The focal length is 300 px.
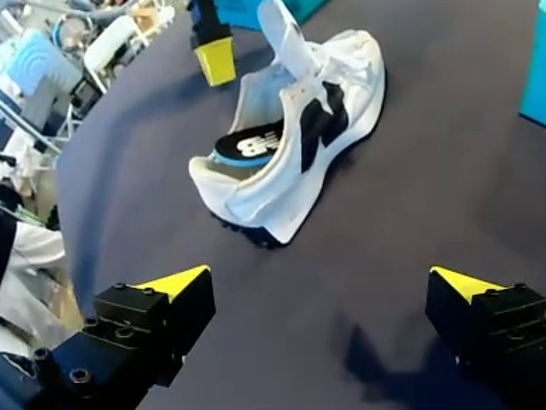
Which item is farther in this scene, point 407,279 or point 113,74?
point 113,74

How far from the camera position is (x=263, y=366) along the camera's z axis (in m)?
0.277

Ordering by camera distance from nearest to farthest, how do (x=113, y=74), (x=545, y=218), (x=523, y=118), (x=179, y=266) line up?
(x=545, y=218) → (x=523, y=118) → (x=179, y=266) → (x=113, y=74)

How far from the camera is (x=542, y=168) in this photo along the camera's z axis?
0.682 feet

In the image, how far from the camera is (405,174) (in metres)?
0.284

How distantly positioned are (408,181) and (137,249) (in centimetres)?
39.3

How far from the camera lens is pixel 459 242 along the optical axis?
233 mm

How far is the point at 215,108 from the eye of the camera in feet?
1.563

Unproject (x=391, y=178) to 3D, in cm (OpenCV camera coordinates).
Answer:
(12.2, -2.6, 28.9)

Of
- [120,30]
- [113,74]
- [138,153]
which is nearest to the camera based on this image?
[138,153]

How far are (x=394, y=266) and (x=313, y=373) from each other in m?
0.129

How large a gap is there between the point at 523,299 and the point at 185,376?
35.8 cm

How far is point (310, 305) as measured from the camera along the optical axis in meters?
0.282

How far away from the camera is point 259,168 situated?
27.0 cm

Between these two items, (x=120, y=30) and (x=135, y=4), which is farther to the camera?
(x=135, y=4)

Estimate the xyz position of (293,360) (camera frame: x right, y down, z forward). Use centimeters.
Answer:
(1.4, 15.4, 26.7)

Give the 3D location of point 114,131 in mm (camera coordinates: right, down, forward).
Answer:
(-396, -162, 647)

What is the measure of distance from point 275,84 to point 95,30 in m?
3.354

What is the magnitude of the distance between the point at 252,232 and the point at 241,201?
7.3cm

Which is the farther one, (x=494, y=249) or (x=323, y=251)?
(x=323, y=251)

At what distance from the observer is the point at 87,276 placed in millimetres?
479

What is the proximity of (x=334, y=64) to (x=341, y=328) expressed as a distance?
259mm

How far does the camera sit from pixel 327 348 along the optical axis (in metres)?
0.257
